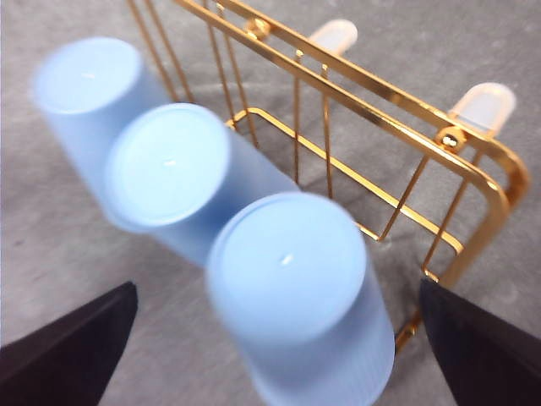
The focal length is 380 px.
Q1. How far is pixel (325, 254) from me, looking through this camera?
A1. Roughly 133mm

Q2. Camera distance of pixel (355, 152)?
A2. Roughly 324mm

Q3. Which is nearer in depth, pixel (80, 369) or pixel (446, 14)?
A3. Pixel (80, 369)

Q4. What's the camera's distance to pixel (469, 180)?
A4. Roughly 116mm

